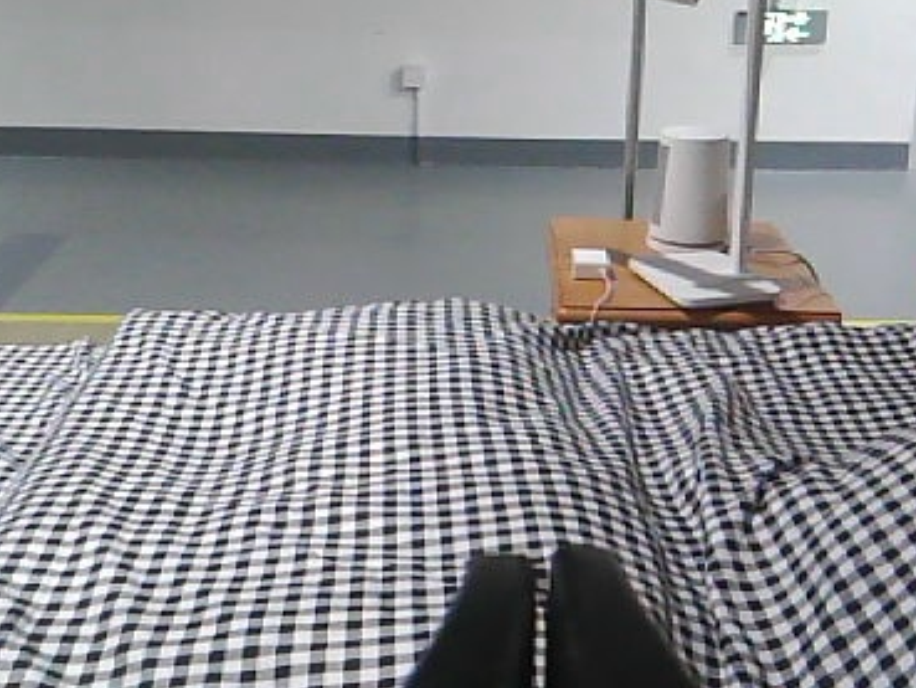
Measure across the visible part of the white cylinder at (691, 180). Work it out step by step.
True span ≈ 18.6 cm
Opposite edges: (688, 246), (694, 127)
Apparent span = √((694 − 688)² + (246 − 127)²) = 119 px
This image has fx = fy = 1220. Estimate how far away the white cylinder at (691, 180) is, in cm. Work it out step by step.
Distance from the camera = focal length × true span ÷ apparent span = 1220 × 18.6 ÷ 119 = 190.7 cm
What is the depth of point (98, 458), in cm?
107.5
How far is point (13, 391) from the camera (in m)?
1.35
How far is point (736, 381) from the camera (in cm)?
134.9
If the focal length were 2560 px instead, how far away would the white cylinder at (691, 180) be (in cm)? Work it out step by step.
Distance from the camera = focal length × true span ÷ apparent span = 2560 × 18.6 ÷ 119 = 400.1 cm
